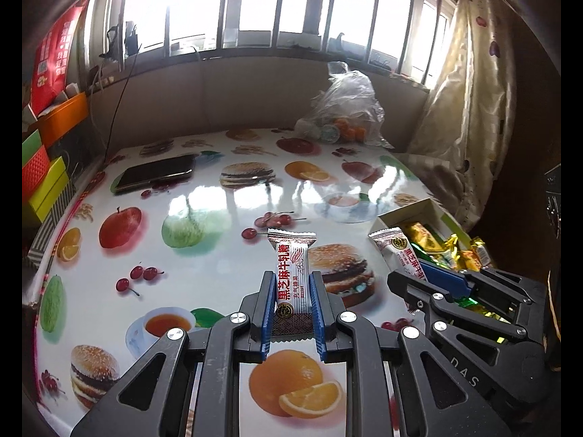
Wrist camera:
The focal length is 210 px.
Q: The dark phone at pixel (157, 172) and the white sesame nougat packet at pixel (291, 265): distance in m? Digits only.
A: 0.332
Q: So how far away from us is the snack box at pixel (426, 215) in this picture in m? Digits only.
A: 0.302
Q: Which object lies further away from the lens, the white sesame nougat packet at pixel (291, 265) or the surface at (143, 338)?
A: surface at (143, 338)
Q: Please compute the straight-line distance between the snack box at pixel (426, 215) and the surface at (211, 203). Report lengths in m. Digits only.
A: 0.349
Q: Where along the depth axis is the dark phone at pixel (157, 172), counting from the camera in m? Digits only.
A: 0.312
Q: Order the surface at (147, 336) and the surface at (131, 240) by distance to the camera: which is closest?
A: surface at (147, 336)
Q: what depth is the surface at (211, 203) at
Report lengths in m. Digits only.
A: 0.279
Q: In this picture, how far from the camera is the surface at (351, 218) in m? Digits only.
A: 0.286
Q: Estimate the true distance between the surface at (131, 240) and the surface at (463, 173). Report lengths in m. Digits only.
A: 0.852
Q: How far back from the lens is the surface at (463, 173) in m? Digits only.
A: 0.487
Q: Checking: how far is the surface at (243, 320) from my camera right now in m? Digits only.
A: 0.076
